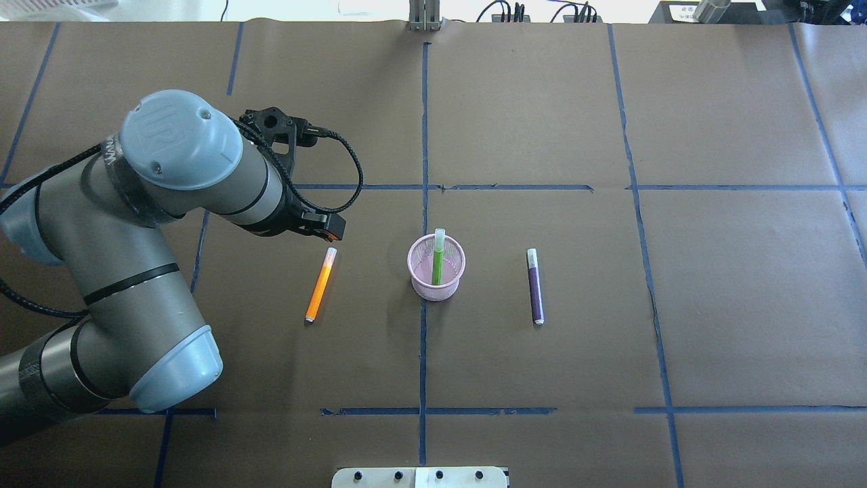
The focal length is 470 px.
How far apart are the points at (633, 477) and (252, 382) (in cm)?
61.4
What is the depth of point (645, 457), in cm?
73.5
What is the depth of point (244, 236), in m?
0.859
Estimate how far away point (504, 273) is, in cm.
83.8
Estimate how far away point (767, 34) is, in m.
1.033
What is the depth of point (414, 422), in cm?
75.1
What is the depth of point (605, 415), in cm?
75.7
